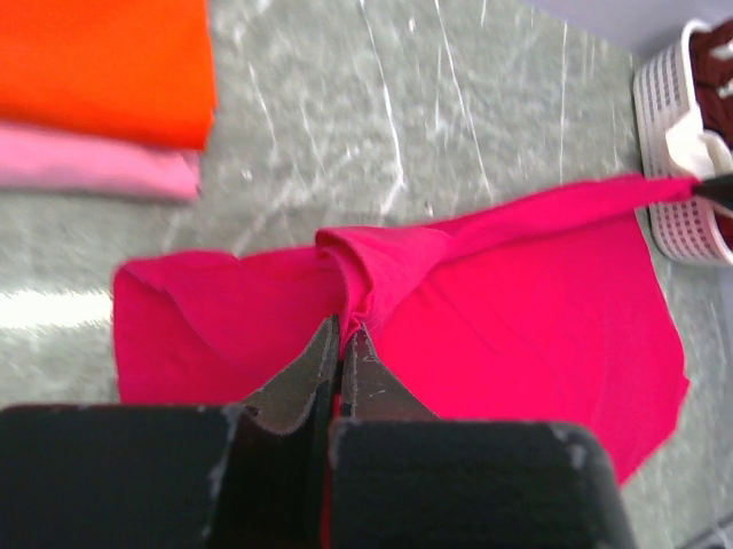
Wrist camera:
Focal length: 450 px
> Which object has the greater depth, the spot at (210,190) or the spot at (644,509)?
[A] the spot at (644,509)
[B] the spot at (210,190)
[A] the spot at (644,509)
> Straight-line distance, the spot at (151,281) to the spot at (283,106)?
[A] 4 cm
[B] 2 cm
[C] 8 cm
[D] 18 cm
[D] 18 cm
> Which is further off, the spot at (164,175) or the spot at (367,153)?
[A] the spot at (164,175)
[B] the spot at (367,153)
[B] the spot at (367,153)
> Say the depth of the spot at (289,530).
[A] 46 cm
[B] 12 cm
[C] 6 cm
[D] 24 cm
[C] 6 cm
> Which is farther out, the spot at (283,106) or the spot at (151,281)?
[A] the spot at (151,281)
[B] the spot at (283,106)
[B] the spot at (283,106)
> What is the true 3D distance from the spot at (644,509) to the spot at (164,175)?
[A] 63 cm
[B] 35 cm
[A] 63 cm
